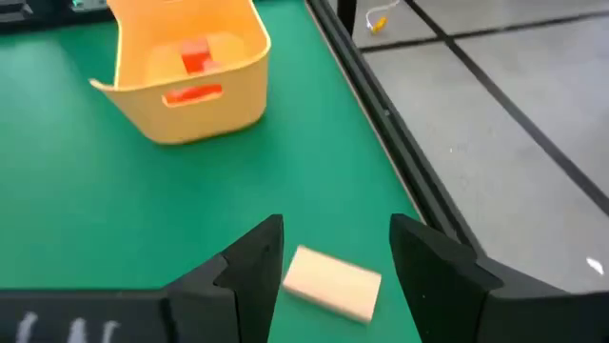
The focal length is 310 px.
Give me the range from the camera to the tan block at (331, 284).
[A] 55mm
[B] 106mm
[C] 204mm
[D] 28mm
C
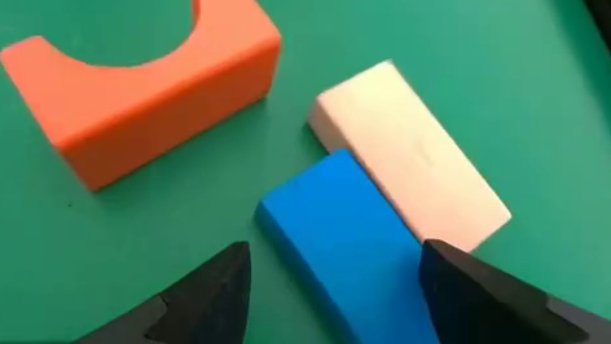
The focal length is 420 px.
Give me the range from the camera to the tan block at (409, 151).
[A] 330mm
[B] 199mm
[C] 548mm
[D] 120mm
D
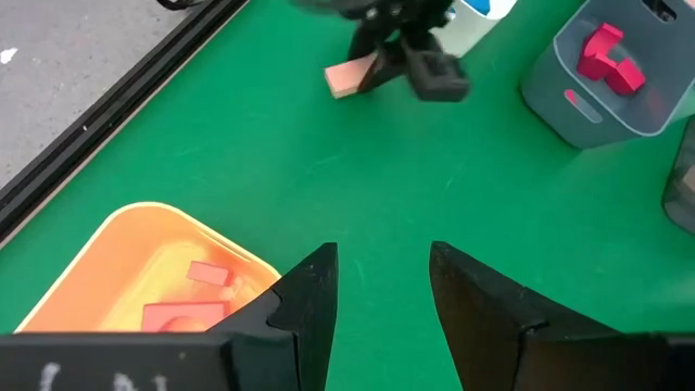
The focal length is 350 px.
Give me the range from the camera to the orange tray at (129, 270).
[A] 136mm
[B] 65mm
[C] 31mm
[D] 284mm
D
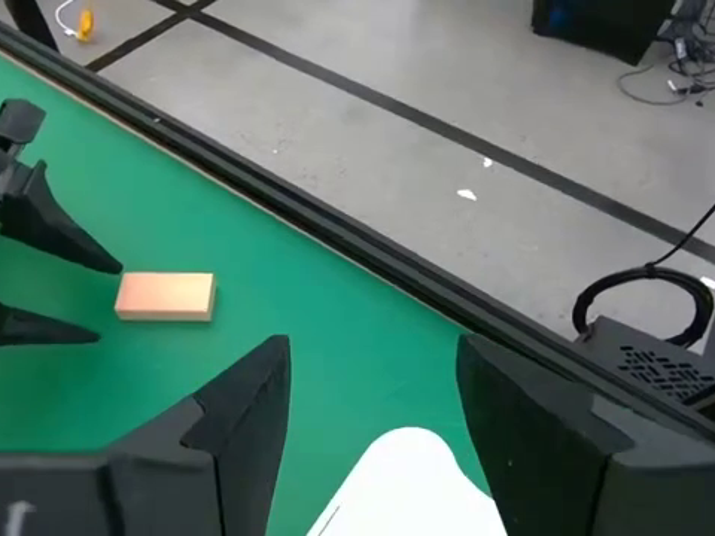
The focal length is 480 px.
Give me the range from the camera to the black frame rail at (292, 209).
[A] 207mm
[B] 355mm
B
